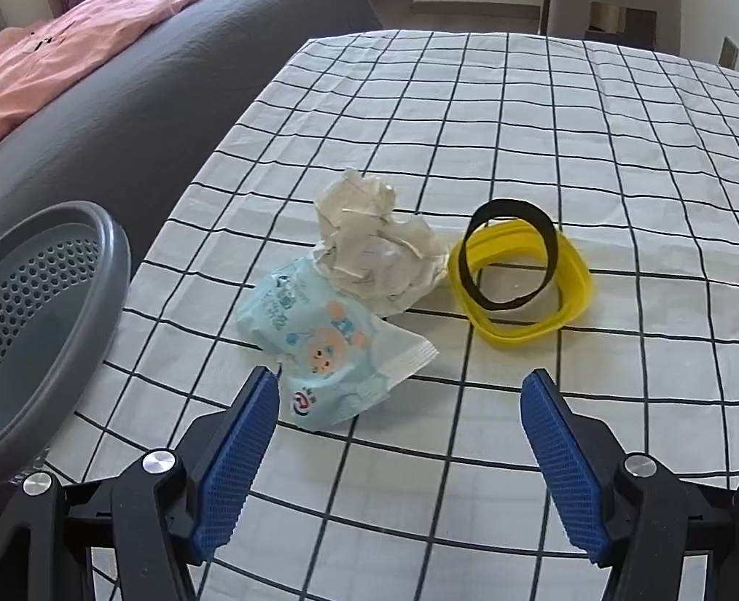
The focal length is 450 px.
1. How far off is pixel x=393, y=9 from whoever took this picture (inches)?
~68.4 in
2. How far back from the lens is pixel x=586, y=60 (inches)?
~15.4 in
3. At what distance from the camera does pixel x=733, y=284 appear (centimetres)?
~20.5 cm
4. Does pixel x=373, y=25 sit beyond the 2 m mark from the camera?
no
